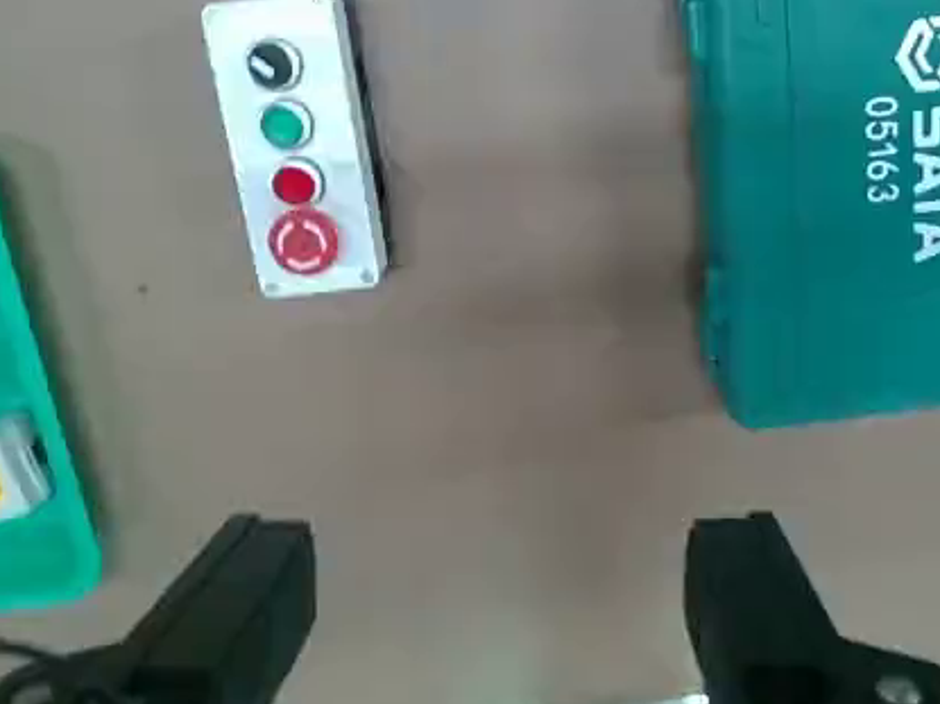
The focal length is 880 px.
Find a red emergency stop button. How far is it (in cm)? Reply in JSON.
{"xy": [306, 234], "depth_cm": 49.5}
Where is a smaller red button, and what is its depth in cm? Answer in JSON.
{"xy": [295, 179], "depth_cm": 48.9}
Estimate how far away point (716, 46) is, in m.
0.484
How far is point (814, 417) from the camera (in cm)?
54.8
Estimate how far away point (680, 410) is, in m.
0.626
